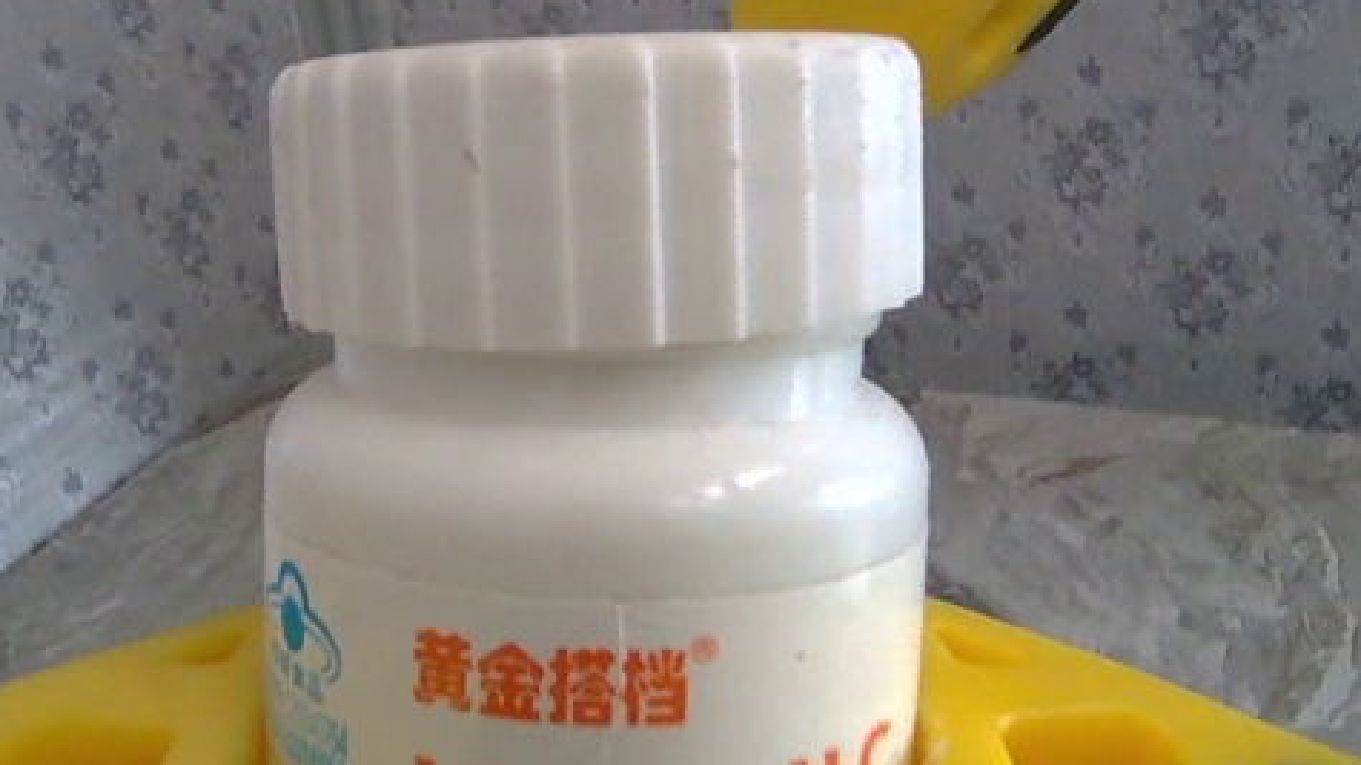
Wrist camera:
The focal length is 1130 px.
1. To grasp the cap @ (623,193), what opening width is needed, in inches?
0.6 inches.
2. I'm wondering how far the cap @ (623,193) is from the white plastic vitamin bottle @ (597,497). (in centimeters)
1.5 centimeters.
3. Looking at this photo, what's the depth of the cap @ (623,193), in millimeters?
55 millimeters.
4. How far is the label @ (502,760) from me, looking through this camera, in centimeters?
5.7 centimeters.
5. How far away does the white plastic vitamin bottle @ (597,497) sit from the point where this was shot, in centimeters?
5.6 centimeters.
